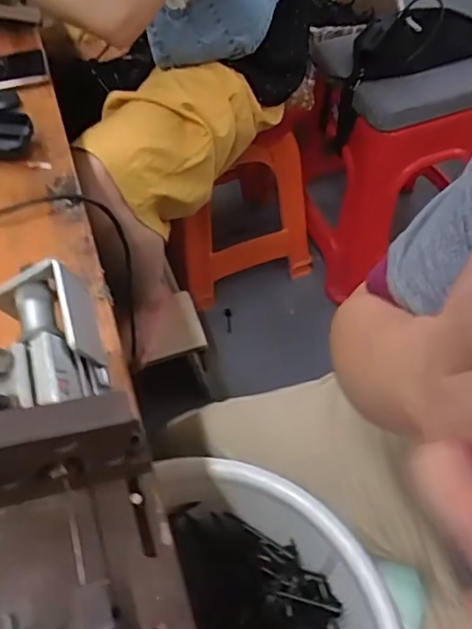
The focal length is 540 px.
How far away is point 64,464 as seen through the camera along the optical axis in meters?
0.294

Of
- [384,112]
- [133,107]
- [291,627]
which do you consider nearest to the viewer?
[291,627]

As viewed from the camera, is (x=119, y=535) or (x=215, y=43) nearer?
(x=119, y=535)

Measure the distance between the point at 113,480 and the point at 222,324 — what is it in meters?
0.996

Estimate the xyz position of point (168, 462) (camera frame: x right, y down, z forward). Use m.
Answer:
(-0.068, 0.150, 0.553)

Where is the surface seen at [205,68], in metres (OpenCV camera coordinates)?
(-0.047, -0.382, 0.823)

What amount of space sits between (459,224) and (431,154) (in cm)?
85.5

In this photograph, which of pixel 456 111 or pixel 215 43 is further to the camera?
pixel 456 111

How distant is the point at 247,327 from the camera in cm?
131.5

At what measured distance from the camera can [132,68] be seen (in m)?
1.020

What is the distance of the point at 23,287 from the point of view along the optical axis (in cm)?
36.2

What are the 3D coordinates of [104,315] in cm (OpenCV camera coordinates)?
(-10.7, 0.1, 44.2)

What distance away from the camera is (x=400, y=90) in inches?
39.52

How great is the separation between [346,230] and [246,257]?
259 millimetres

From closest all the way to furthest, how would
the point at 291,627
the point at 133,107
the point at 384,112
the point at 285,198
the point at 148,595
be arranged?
the point at 148,595
the point at 291,627
the point at 133,107
the point at 384,112
the point at 285,198

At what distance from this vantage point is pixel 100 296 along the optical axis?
45.1 cm

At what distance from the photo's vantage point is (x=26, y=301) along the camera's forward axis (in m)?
0.357

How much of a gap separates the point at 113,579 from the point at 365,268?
1005mm

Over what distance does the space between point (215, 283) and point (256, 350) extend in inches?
7.56

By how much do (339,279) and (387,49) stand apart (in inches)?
19.24

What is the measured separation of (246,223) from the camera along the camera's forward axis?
1534 millimetres

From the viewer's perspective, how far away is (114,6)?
0.658 m

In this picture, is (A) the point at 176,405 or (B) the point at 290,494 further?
(A) the point at 176,405
